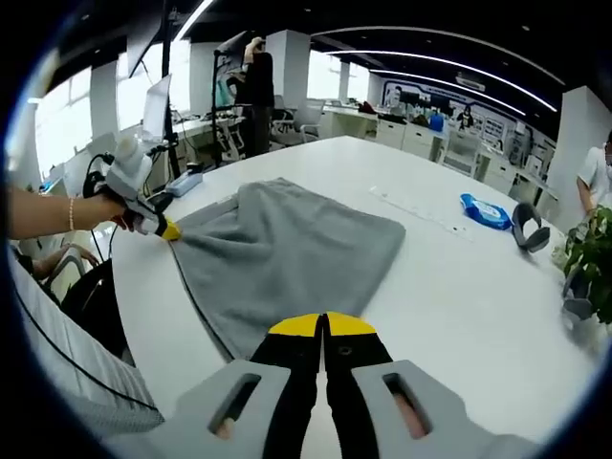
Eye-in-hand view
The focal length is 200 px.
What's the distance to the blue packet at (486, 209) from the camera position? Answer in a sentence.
It's about 43.6cm away.
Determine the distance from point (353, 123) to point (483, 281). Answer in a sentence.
It comes to 349.2cm.
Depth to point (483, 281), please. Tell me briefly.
26.2cm, roughly.
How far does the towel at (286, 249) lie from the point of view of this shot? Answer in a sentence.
The towel at (286, 249) sits about 31.7cm away.
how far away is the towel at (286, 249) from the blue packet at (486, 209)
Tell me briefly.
Looks like 56.1cm.
